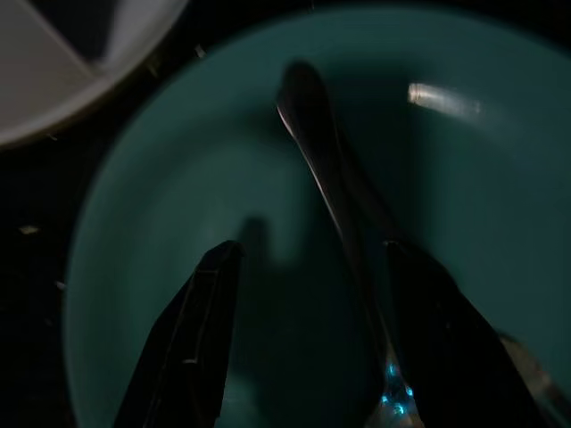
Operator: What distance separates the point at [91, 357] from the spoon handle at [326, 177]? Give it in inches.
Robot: 4.1
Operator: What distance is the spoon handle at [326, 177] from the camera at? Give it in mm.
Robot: 128
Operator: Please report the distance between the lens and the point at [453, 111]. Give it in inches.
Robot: 5.0
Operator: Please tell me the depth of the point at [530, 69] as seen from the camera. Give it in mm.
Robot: 120
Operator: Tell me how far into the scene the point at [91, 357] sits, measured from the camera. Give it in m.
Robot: 0.124
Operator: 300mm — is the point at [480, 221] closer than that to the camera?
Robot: yes
